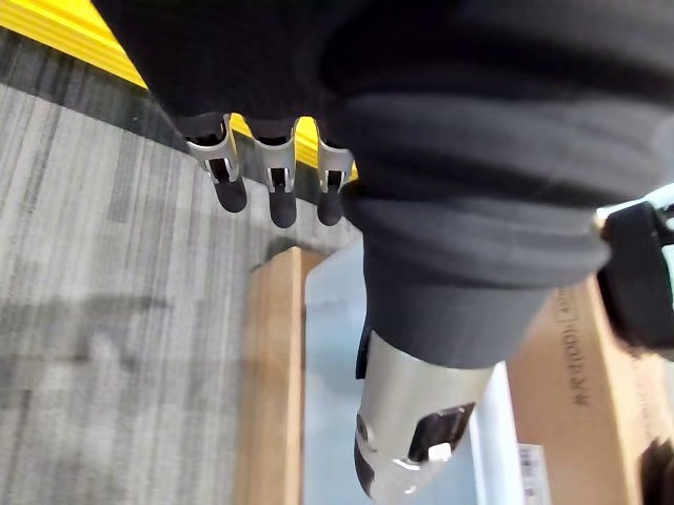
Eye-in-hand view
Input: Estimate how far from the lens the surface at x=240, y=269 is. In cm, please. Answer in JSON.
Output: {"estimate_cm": 68.1}
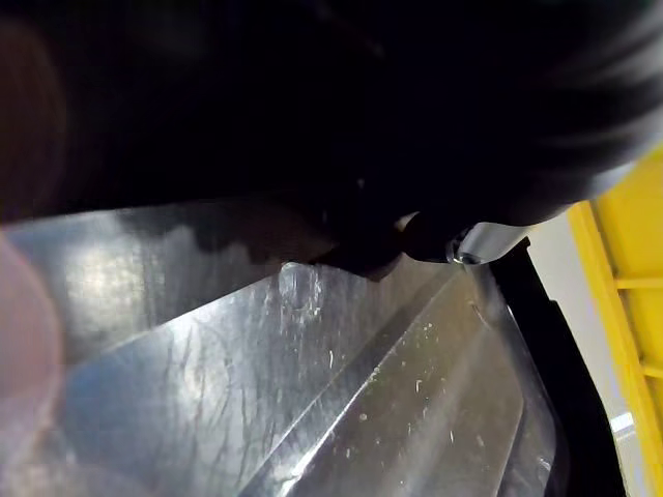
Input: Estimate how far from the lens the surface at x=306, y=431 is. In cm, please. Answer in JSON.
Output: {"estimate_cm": 6.7}
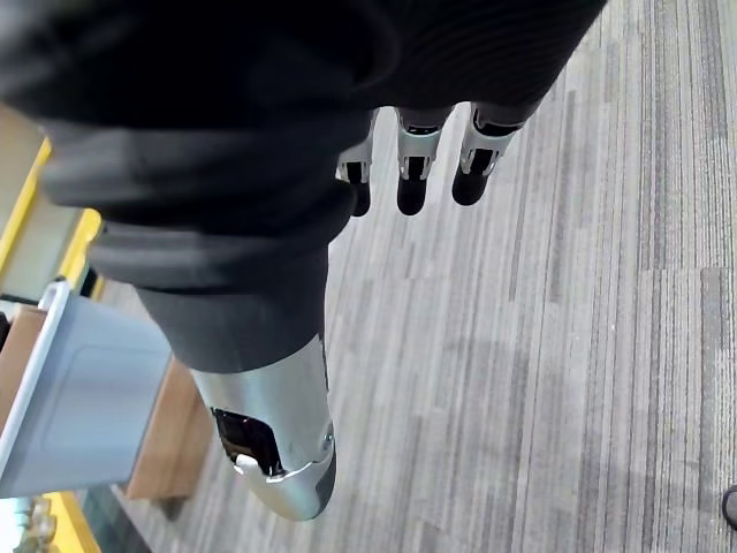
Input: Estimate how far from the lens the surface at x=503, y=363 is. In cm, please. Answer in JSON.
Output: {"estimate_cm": 66.4}
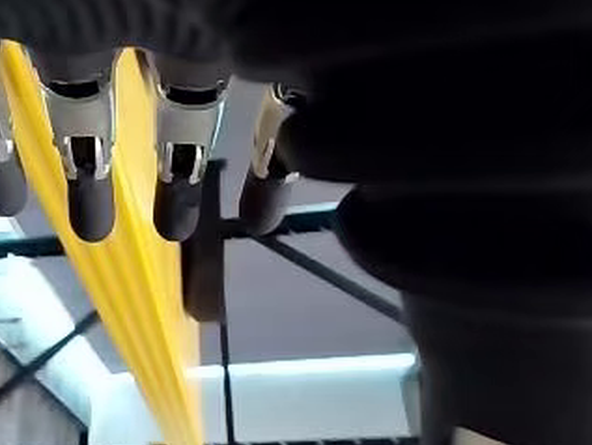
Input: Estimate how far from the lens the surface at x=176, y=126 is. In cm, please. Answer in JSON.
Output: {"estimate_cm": 14.1}
